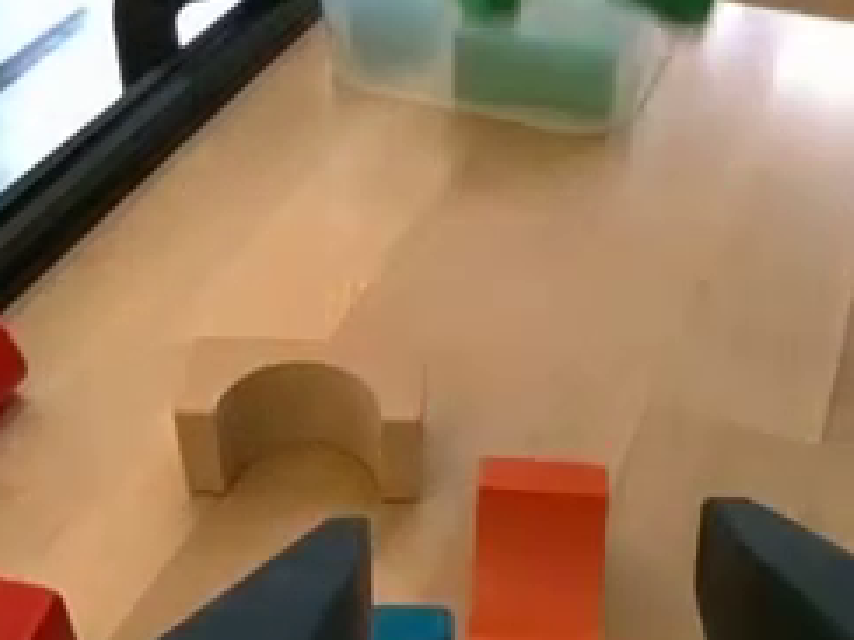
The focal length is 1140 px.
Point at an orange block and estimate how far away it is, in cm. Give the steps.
Pixel: (540, 494)
Edge pixels: (475, 598), (604, 610)
Apparent size = sqrt((604 - 475)^2 + (610 - 598)^2) = 130 px
Actual size ≈ 2.9 cm
Distance = focal length * actual size / apparent size = 1140 * 2.9 / 130 = 25.4 cm
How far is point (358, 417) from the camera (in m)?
0.296
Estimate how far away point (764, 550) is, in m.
0.090
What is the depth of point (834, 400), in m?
0.321
